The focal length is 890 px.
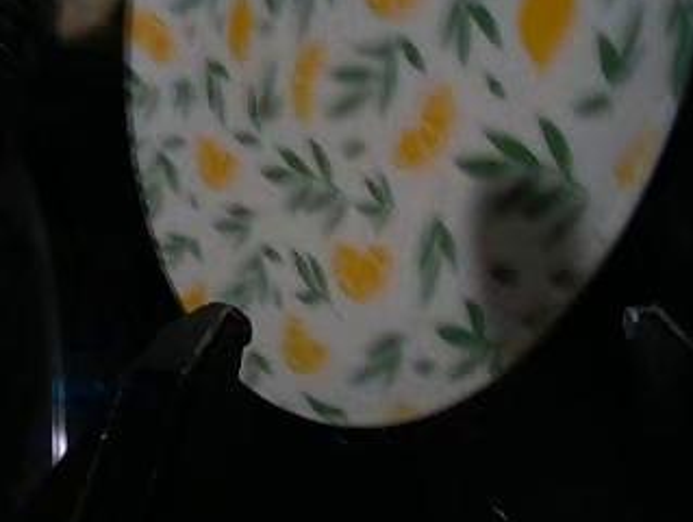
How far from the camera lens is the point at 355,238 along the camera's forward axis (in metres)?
0.193

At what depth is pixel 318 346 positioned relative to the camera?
20.1 centimetres

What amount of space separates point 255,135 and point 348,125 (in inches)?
1.53

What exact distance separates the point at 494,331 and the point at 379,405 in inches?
1.39

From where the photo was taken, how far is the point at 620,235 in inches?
5.70

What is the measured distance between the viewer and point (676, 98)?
12.5 centimetres

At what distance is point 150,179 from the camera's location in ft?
0.858

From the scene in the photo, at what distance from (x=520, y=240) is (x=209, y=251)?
4.33 inches

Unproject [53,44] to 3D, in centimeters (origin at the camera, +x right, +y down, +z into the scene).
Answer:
(-9.2, -6.8, 27.6)

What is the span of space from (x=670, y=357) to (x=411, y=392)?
7.8cm

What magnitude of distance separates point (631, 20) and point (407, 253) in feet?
0.217

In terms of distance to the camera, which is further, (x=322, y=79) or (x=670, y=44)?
(x=322, y=79)

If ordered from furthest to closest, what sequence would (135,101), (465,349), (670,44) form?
(135,101), (465,349), (670,44)

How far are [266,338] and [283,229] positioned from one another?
0.027m

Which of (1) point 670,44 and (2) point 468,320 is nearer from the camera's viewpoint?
(1) point 670,44

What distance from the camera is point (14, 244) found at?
0.355m

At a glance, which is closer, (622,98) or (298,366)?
(622,98)

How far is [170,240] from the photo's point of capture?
0.829ft

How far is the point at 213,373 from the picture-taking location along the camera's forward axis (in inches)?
3.77

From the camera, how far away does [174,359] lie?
0.300 ft

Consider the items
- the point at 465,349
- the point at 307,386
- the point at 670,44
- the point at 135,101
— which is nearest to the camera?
the point at 670,44

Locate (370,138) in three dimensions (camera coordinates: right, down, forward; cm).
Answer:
(0.5, -2.7, 18.9)

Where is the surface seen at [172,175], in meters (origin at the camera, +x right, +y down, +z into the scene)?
(-0.051, -0.025, 0.256)
